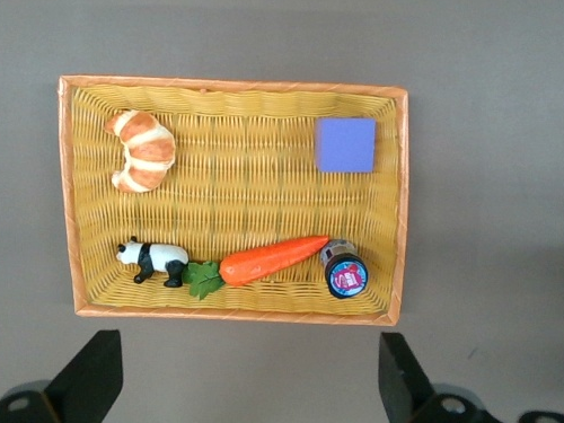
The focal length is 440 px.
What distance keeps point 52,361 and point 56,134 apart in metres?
0.32

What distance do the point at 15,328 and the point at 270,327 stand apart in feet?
1.15

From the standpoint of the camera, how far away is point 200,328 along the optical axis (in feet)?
1.99

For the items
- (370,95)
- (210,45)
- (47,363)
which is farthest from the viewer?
(47,363)

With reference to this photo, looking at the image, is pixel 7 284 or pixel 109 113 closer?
pixel 109 113

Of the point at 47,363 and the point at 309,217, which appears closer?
the point at 309,217

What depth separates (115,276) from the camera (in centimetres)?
56.8

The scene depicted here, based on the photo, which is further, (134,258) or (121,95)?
(134,258)

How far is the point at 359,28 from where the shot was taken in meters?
0.53

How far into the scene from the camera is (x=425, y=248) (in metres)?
0.59

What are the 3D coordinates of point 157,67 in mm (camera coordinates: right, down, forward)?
(-156, -181, 538)

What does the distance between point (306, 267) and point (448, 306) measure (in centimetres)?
20.6

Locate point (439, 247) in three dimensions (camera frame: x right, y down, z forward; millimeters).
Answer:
(212, 48, 591)

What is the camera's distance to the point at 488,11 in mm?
534

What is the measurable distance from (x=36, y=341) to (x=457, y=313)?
583mm

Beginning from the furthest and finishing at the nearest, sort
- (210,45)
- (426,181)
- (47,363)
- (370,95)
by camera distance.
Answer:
1. (47,363)
2. (426,181)
3. (210,45)
4. (370,95)

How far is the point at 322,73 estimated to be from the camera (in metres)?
0.54

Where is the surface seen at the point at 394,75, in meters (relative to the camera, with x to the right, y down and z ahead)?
(0.142, -0.173, 0.546)

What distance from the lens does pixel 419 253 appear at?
59.2cm

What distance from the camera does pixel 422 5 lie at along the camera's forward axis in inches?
20.89

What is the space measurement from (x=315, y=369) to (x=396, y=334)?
1.663 ft

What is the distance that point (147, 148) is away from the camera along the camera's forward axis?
50.2 centimetres

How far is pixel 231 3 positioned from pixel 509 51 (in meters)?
0.35
